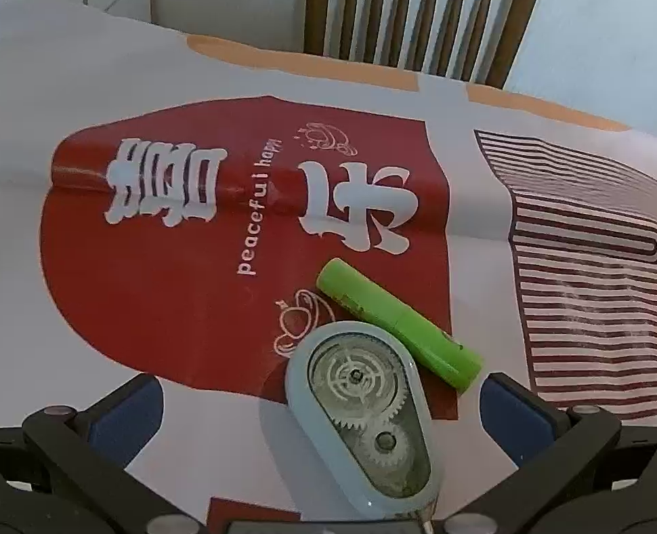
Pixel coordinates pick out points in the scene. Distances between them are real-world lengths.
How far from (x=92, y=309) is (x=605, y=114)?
1242 mm

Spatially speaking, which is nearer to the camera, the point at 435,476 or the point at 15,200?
the point at 435,476

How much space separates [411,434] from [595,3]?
3.539 feet

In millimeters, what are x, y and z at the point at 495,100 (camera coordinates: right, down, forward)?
(134, -133, 376)

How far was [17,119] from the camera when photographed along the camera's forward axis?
28.5 centimetres

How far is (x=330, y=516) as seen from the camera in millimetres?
167

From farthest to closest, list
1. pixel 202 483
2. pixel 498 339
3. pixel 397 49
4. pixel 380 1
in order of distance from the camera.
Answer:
pixel 397 49 > pixel 380 1 > pixel 498 339 > pixel 202 483

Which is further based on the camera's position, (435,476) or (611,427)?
(435,476)

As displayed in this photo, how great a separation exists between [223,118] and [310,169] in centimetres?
7.9

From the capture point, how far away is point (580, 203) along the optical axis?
276 millimetres

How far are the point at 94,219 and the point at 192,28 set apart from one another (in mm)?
897

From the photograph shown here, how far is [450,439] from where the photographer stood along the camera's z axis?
0.634 ft

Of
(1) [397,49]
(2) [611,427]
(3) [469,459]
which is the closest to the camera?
(2) [611,427]

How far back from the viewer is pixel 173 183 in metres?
0.253

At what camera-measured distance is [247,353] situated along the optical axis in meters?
0.205

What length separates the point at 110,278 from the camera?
0.722 ft

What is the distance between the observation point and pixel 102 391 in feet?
0.606

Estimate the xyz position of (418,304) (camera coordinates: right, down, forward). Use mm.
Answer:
(42, 18, 234)

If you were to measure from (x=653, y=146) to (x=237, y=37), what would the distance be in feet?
2.859

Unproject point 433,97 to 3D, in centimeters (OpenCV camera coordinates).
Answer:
(8.0, -12.9, 36.5)

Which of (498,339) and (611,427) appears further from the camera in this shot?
(498,339)

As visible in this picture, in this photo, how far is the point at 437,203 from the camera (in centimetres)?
26.2

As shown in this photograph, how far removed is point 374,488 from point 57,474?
11.8 centimetres
